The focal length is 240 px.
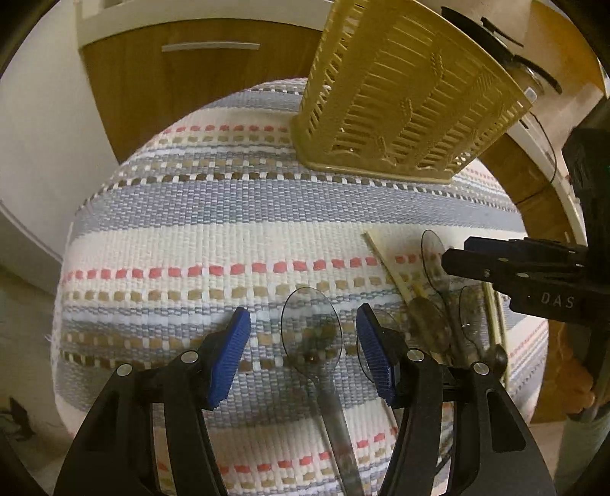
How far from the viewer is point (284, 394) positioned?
4.54 inches

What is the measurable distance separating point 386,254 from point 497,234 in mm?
204

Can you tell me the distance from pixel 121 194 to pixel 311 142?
14.7cm

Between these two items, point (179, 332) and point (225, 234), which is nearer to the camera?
point (179, 332)

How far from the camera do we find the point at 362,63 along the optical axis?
0.093m

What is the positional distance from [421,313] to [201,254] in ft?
0.513

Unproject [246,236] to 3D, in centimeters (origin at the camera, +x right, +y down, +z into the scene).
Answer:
(-3.7, -1.0, 14.3)

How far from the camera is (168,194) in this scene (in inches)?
5.45

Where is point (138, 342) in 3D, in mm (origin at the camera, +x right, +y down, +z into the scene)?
(-96, 51, 103)

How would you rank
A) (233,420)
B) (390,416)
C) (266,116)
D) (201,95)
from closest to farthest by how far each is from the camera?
(233,420) < (390,416) < (266,116) < (201,95)

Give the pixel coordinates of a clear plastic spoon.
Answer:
(312, 335)

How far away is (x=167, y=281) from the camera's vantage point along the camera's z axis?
12.0cm

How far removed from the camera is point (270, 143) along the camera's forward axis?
0.177m

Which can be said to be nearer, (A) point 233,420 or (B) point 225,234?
(A) point 233,420

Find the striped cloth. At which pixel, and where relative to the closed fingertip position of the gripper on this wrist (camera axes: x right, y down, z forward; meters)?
(213,229), offset (-0.058, -0.049, 0.009)

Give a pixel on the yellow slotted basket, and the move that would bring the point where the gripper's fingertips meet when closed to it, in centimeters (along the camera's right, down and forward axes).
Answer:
(403,95), offset (6.1, -13.2, -1.8)

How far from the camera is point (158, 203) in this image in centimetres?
13.5

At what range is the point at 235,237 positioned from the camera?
142mm

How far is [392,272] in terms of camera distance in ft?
0.526

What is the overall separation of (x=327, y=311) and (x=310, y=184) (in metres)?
0.092
